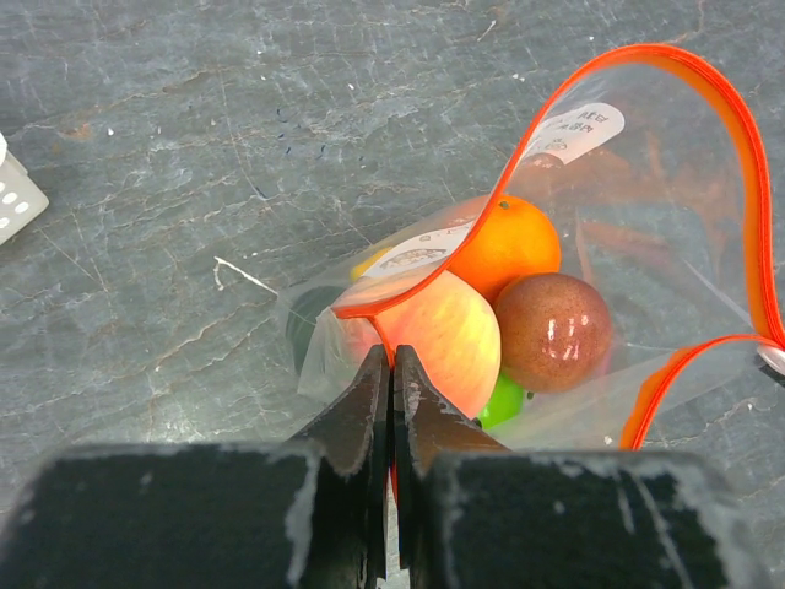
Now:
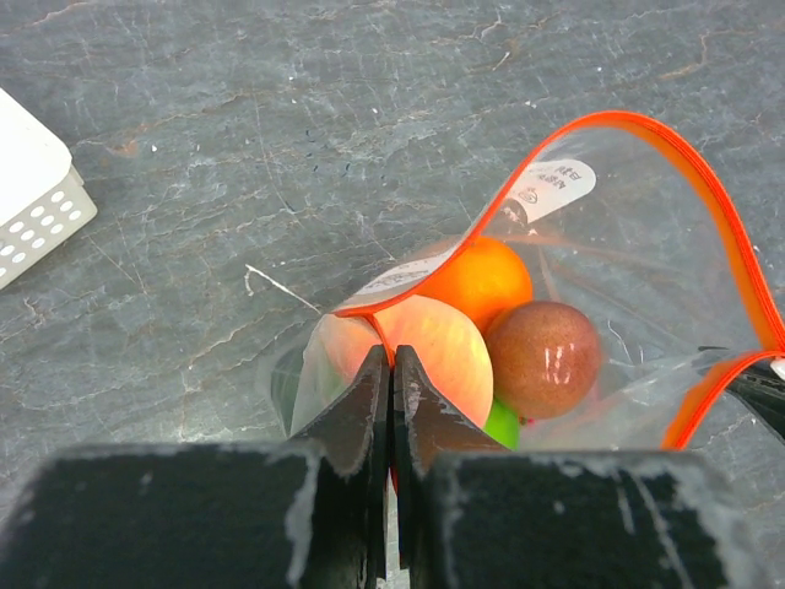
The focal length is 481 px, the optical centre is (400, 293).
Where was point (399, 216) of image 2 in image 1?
[379, 200]
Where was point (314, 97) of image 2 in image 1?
[285, 73]
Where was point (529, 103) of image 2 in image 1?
[516, 76]
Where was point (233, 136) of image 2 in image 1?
[198, 117]
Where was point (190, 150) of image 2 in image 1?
[151, 133]
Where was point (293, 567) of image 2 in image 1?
on the gripper
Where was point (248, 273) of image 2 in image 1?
[217, 265]
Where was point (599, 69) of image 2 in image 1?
[591, 38]
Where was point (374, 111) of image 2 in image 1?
[351, 87]
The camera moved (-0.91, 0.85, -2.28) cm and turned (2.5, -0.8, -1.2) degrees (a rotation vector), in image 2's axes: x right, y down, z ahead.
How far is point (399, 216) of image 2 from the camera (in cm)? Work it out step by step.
In image 1: (379, 200)
Lens distortion: small
With the camera's turn undone = (379, 200) rotated by (-2.5, 0.8, 1.2) degrees = (388, 221)
Parallax in x = 388 - 399 = -11 px
Pixels from centre = 388 - 400 = -12 px
Depth = (focal length × move right - pixels from centre × move ahead) / parallax = (481 × (-0.91) - (-12) × (-2.28)) / (-11) = (-437.71 - 27.36) / (-11) = -465.07 / (-11) = 42.3 cm
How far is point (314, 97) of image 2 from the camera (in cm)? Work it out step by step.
In image 1: (285, 73)
Lens distortion: small
With the camera's turn undone = (285, 73) rotated by (-2.5, 0.8, 1.2) degrees = (298, 96)
Parallax in x = 298 - 314 = -16 px
Pixels from centre = 298 - 400 = -102 px
Depth = (focal length × move right - pixels from centre × move ahead) / parallax = (481 × (-0.91) - (-102) × (-2.28)) / (-16) = (-437.71 - 232.56) / (-16) = -670.27 / (-16) = 41.9 cm
